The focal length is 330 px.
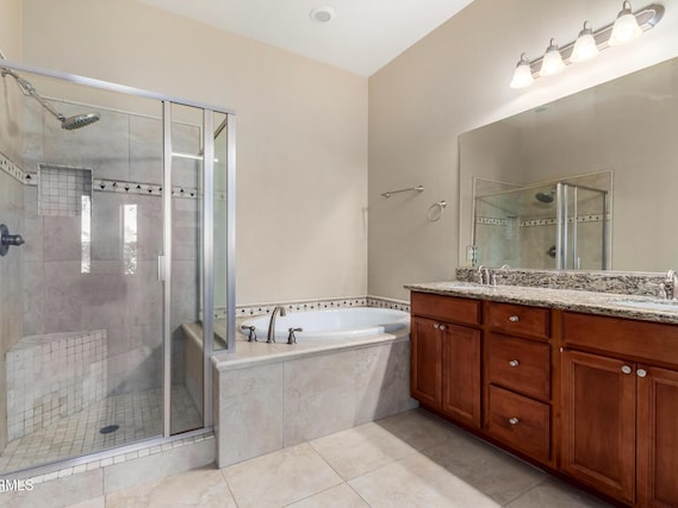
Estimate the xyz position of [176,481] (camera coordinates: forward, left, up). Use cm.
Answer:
(157, 78, -109)

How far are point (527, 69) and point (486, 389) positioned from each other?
1.91m

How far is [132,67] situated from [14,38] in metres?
0.62

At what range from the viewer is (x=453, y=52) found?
261 cm

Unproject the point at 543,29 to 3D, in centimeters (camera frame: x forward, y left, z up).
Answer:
(207, -124, 137)

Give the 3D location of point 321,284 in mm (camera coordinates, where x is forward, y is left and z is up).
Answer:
(3143, 174, -293)

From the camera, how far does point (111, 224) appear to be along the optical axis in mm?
2115

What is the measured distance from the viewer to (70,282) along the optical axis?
2.03 meters

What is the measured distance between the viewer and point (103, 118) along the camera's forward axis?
2114 millimetres

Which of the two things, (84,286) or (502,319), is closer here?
(502,319)

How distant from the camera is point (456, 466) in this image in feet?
5.57

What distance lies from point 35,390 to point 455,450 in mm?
2266

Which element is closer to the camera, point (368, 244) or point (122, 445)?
point (122, 445)

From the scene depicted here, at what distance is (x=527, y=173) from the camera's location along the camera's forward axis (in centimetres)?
217

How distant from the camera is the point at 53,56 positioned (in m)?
2.12

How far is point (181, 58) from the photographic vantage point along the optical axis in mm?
2506

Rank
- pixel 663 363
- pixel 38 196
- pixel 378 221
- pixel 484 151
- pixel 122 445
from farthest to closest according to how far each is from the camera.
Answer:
pixel 378 221 > pixel 484 151 > pixel 38 196 > pixel 122 445 > pixel 663 363

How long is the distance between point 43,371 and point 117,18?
7.71ft

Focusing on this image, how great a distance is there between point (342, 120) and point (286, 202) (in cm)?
104

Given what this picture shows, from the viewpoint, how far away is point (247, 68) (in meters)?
2.76

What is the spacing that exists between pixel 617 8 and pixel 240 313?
3.01 m

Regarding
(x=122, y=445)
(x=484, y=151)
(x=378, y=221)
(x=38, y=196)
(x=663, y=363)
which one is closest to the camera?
(x=663, y=363)

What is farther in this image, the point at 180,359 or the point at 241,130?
the point at 241,130
